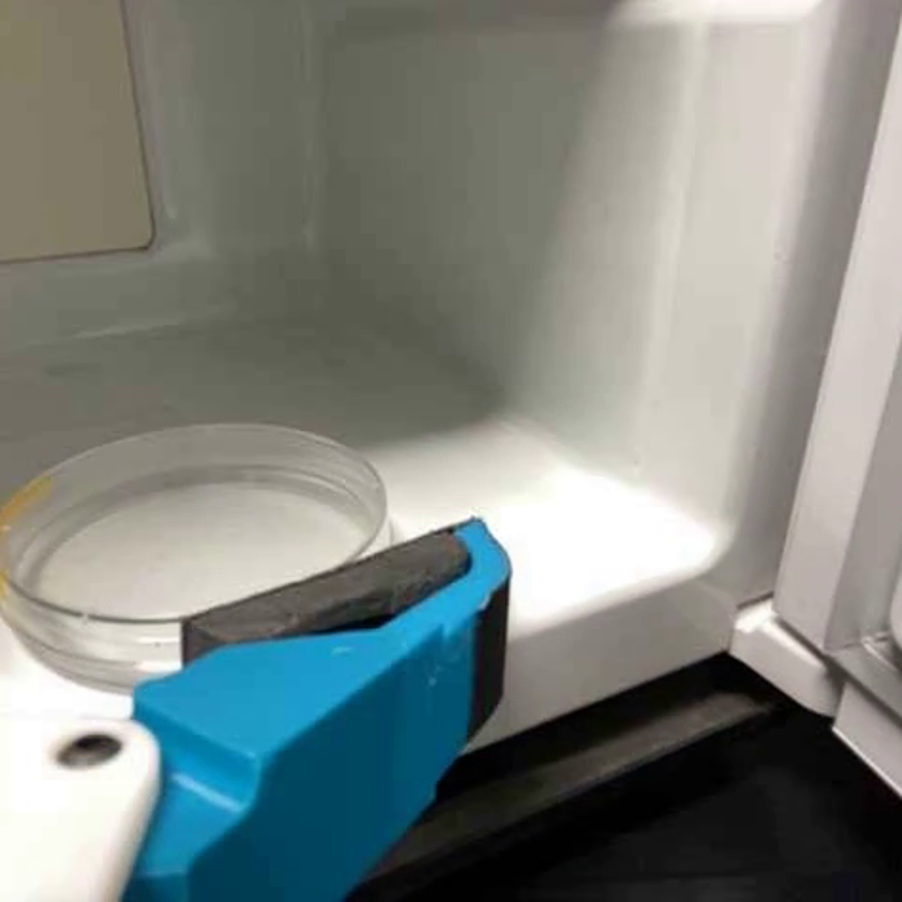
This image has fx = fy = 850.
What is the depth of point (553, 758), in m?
0.219
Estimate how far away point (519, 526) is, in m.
0.240
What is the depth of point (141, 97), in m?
0.384
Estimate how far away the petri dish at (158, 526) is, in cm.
22.5
